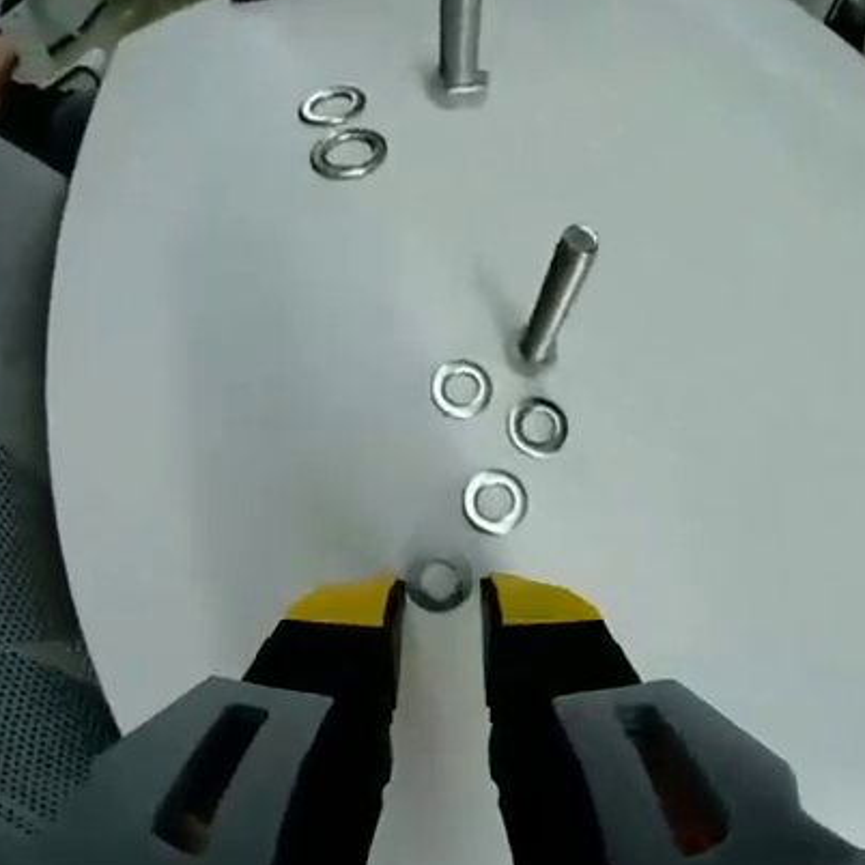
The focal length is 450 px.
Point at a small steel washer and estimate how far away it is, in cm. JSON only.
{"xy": [487, 480], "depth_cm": 13.4}
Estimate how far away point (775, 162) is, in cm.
19.8
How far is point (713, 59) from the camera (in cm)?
25.0
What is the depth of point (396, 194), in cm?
17.9
